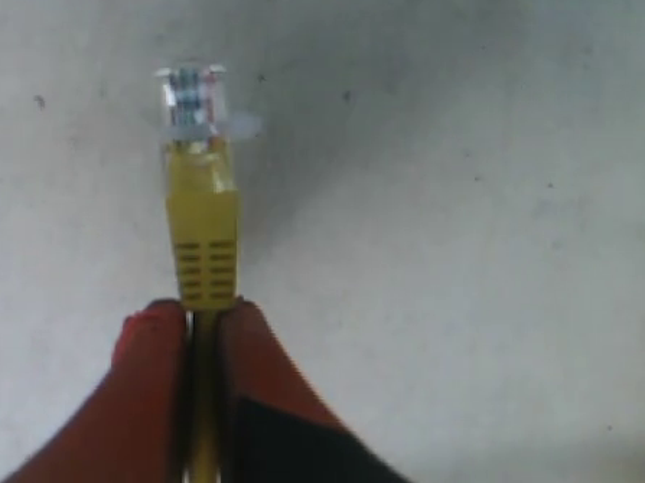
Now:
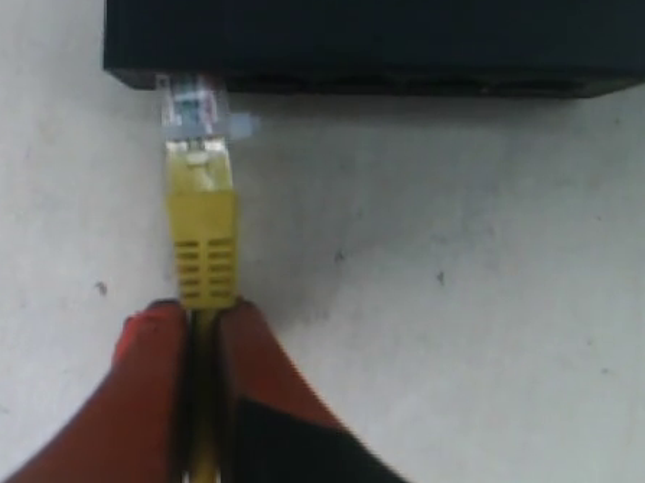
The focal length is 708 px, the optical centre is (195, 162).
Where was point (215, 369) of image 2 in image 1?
on the gripper
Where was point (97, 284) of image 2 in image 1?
[36, 98]
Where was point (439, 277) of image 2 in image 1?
[345, 95]
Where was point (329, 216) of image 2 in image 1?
[252, 39]
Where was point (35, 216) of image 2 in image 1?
out of view
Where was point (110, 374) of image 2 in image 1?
on the gripper
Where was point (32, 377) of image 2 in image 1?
out of view
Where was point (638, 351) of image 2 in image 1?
[506, 161]
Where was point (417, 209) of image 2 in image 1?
[330, 34]
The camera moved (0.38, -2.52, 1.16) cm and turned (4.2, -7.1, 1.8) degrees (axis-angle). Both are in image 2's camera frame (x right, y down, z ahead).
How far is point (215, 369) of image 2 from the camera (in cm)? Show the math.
In image 1: it moves with the camera, so can't triangulate
Depth by eye: about 9.9 cm
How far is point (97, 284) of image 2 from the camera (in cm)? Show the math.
In image 1: (36, 98)
Lens distortion: small
Corrected for the turn = (36, 98) rotated by (-4.2, 7.1, -1.8) degrees = (125, 154)
Shift in y = 154 - 284 = -130 px
Pixels from centre = 154 - 162 = -8 px
Depth = (focal length * move down - pixels from centre * move ahead) / shift = (708 * (-2.52) - (-8) * 1.16) / (-130) = (-1784.16 - (-9.28)) / (-130) = -1774.88 / (-130) = 13.7 cm
